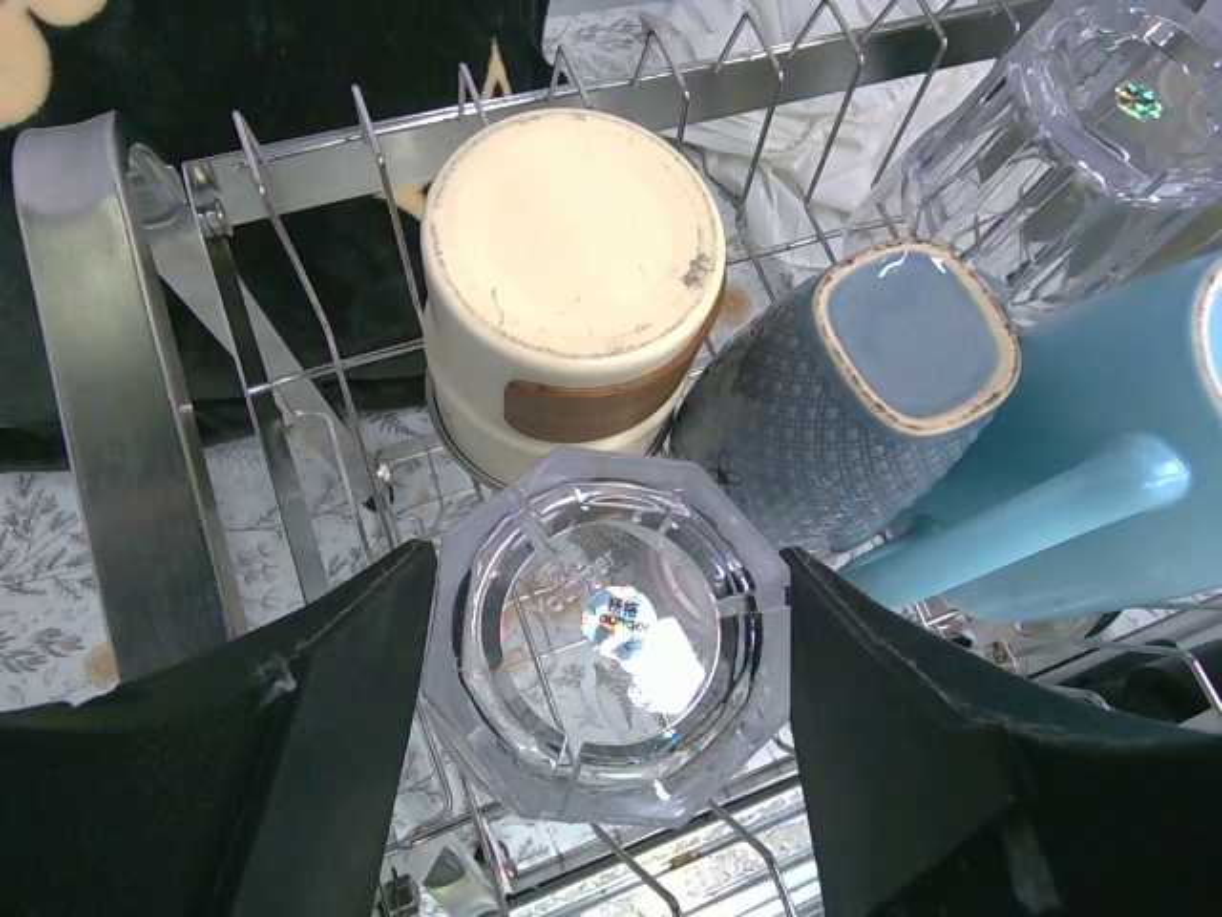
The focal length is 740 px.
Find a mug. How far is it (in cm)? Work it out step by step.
Pixel: (833, 411)
Endpoints: (770, 308), (939, 477)
Size in pixels = sqrt((939 - 770)^2 + (477 - 308)^2) = 239 px
Physical size: about 5.3 cm
Distance = focal length * physical size / size in pixels = 740 * 5.3 / 239 = 16.4 cm
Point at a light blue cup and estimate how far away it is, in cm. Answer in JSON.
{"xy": [1079, 507], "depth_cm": 15.7}
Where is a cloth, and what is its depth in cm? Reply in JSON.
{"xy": [180, 65], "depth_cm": 35.6}
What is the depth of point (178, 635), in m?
0.127
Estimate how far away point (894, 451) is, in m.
0.153
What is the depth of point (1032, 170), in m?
0.191
